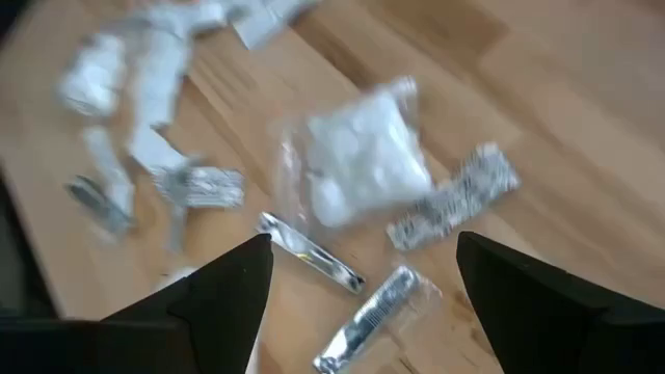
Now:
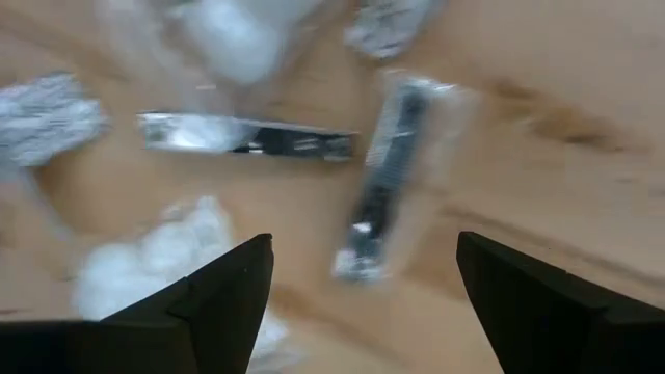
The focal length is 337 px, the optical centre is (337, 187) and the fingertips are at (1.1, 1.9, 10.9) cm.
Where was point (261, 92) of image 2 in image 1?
[328, 233]
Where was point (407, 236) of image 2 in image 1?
[370, 363]
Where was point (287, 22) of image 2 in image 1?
[358, 208]
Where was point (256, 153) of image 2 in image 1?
[308, 263]
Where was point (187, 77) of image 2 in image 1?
[297, 207]
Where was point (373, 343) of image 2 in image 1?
out of view
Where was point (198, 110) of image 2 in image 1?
[292, 225]
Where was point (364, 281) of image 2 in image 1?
out of view
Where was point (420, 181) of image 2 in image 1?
[392, 330]
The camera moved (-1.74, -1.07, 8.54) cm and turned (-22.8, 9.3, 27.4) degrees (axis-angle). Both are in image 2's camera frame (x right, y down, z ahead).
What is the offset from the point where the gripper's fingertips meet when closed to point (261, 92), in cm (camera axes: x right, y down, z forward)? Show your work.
Same point in image 1: (328, 233)
Lens distortion: small
With the camera's turn undone = (328, 233) rotated by (22.8, -9.3, -27.4) degrees = (264, 114)
Shift in y = 114 - 92 = 22 px
Pixels from centre = 114 - 187 = -73 px
Depth = (focal length * move down - pixels from centre * move ahead) / shift = (337 * (-1.07) - (-73) * 8.54) / 22 = (-360.59 - (-623.42)) / 22 = 262.83 / 22 = 11.9 cm
Right of the camera = (x - centre x) * depth / focal length = (261 - 337) * 11.9 / 337 = -2.7 cm
Down from the camera = (y - centre y) * depth / focal length = (92 - 187) * 11.9 / 337 = -3.4 cm
Offset = (right, down, depth) - fingertips = (-2.7, -3.4, 11.9) - (1.1, 1.9, 10.9) = (-3.8, -5.3, 1.0) cm
If I closed now, would that point be between the fingertips? no
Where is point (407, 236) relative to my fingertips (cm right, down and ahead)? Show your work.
Same point in image 1: (370, 363)
Lens distortion: small
With the camera's turn undone = (370, 363) rotated by (22.8, -9.3, -27.4) degrees = (355, 200)
Shift in x = 355 - 407 = -52 px
Pixels from centre = 355 - 337 = 18 px
Depth = (focal length * move right - pixels from centre * move ahead) / shift = (337 * (-1.74) - 18 * 8.54) / (-52) = (-586.38 - 153.72) / (-52) = -740.1 / (-52) = 14.2 cm
Right of the camera = (x - centre x) * depth / focal length = (407 - 337) * 14.2 / 337 = 2.9 cm
Down from the camera = (y - centre y) * depth / focal length = (236 - 187) * 14.2 / 337 = 2.1 cm
Offset = (right, down, depth) - fingertips = (2.9, 2.1, 14.2) - (1.1, 1.9, 10.9) = (1.8, 0.2, 3.3) cm
If I closed now, would that point be between the fingertips? no
